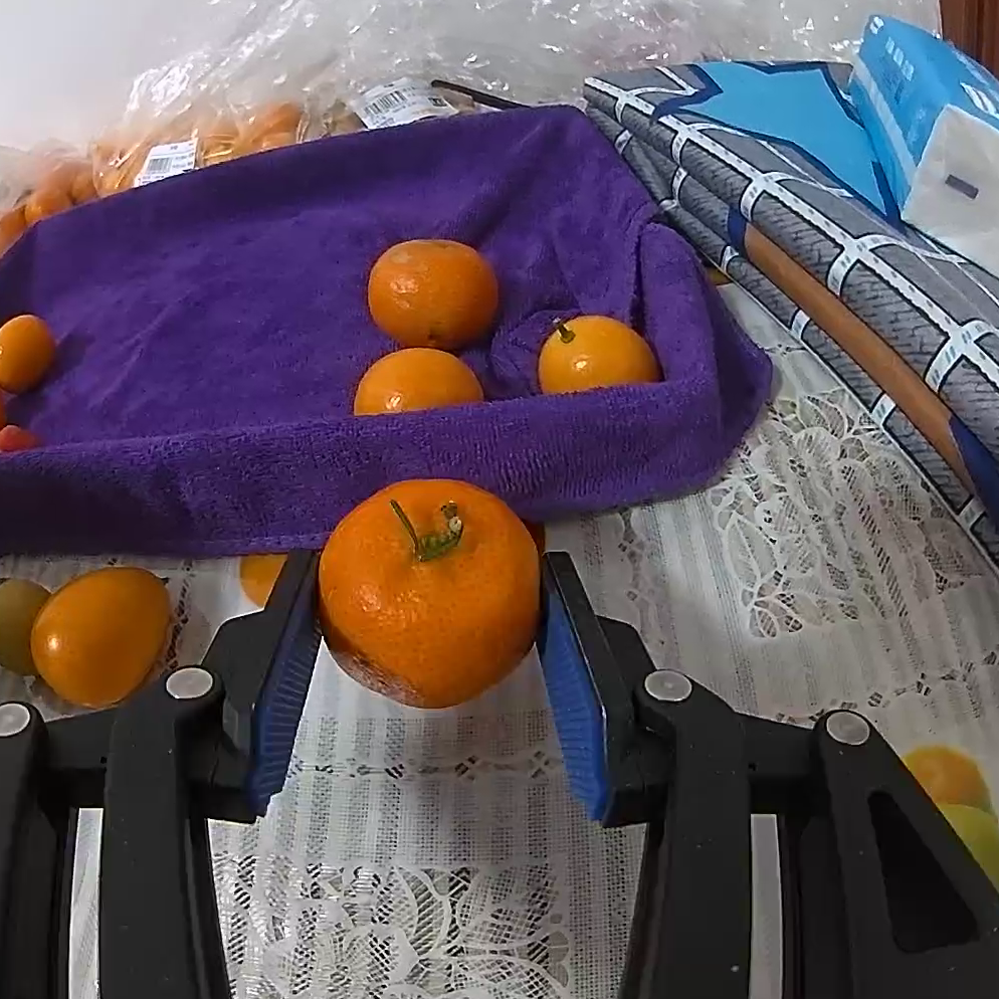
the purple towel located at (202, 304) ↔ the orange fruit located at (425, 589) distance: 203 mm.
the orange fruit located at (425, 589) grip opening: 39 mm.
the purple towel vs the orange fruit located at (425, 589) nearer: The orange fruit.
